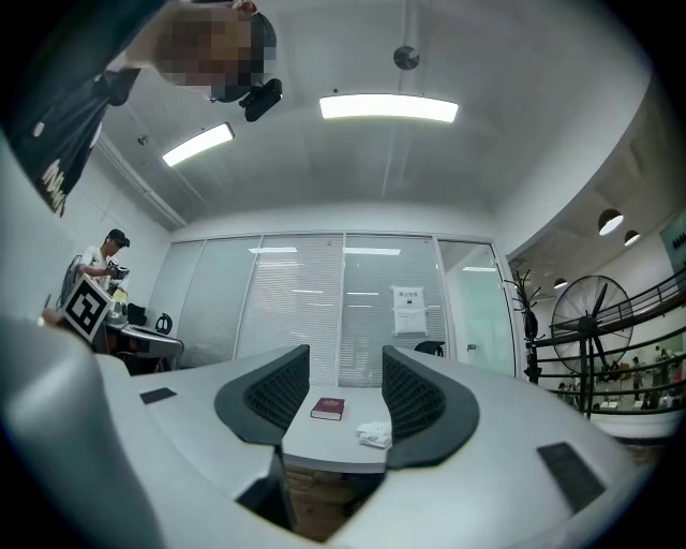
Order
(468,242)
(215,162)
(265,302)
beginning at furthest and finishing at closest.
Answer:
(215,162) → (468,242) → (265,302)

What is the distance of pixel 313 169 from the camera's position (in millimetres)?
2301

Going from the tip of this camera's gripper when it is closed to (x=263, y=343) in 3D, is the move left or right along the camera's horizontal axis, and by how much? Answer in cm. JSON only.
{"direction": "left", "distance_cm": 81.4}

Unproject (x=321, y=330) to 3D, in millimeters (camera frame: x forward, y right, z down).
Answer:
(1472, -229, 565)

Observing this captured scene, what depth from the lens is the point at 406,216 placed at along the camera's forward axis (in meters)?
1.941

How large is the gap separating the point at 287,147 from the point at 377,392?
3.121 m

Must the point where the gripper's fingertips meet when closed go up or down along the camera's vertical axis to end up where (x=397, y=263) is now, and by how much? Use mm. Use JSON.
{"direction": "up", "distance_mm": 137}

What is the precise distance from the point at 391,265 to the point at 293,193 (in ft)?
5.816

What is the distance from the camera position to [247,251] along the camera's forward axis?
1.900 meters

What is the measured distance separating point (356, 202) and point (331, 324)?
157.2cm

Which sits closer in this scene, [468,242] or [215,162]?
[468,242]

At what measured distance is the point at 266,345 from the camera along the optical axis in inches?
56.58

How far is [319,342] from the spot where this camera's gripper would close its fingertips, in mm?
1477

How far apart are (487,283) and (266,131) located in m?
3.530

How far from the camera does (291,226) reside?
1992mm

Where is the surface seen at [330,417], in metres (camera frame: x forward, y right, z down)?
(0.661, -0.075, 0.748)

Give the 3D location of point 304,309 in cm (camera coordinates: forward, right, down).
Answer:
(156.4, -40.1, 38.1)

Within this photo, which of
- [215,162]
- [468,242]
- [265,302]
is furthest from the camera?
[215,162]

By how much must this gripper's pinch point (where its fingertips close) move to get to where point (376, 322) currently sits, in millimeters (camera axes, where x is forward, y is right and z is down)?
(1366, 302, 428)

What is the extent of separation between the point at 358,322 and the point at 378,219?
1.249 meters

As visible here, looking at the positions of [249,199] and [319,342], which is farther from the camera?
[249,199]

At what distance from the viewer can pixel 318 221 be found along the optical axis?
199.2cm

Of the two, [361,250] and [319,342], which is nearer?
[319,342]

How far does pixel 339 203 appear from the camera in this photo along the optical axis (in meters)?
2.092

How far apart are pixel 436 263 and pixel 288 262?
5.458ft

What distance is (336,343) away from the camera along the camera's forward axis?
1.419 m

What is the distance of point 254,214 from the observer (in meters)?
2.142
